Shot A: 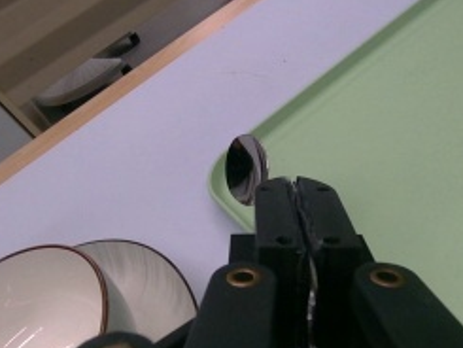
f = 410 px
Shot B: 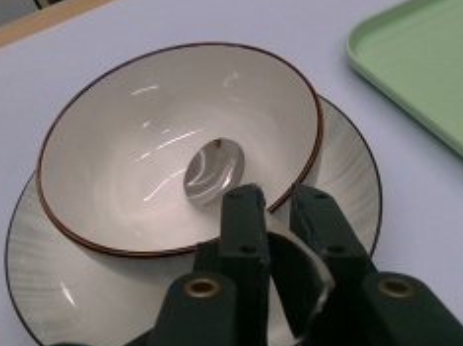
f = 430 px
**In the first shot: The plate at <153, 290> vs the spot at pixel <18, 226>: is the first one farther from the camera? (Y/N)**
N

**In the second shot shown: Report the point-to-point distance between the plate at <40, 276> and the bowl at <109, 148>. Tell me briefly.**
6.7 cm or so.

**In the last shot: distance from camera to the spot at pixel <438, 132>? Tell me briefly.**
22.8 cm, roughly.

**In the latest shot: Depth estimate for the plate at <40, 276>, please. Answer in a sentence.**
It's about 19.4 cm away.

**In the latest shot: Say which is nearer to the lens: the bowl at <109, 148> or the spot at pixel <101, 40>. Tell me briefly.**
the bowl at <109, 148>

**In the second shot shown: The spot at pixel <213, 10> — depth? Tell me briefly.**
Roughly 36.4 cm.

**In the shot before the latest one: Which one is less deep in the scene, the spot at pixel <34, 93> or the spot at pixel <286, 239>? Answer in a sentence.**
That's the spot at pixel <286, 239>.

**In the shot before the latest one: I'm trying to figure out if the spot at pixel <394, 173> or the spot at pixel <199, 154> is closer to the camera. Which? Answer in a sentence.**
It's the spot at pixel <394, 173>.

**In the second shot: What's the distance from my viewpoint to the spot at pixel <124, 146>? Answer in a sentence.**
The spot at pixel <124, 146> sits about 20.7 cm away.

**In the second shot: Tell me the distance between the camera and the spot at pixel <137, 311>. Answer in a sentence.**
That's 18.8 cm.

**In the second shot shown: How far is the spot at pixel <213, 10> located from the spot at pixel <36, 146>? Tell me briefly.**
Best guess: 18.1 cm.

